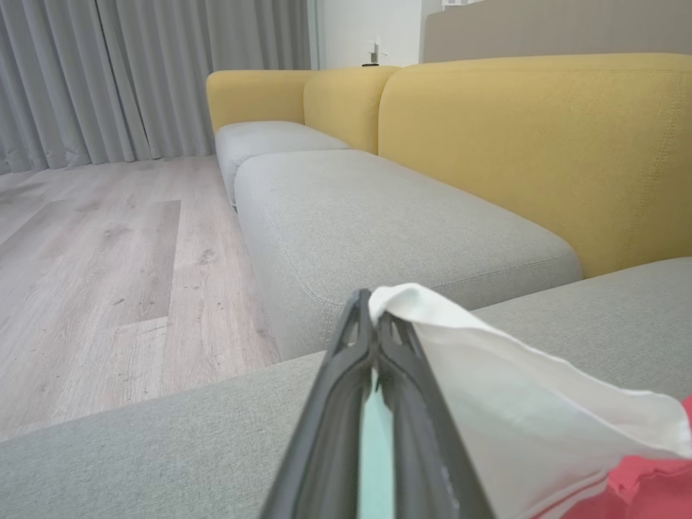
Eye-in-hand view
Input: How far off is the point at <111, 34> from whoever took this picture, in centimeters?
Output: About 273.7 centimeters from the camera.
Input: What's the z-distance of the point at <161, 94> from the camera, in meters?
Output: It's roughly 2.998 meters from the lens.
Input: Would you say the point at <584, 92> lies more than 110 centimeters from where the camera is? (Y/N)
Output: N.
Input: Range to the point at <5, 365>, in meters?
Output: About 0.879 meters.
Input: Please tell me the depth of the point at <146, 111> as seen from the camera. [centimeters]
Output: That's 301.2 centimeters.
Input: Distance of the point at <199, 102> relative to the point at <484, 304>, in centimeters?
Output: Around 326.9 centimeters, point to point.
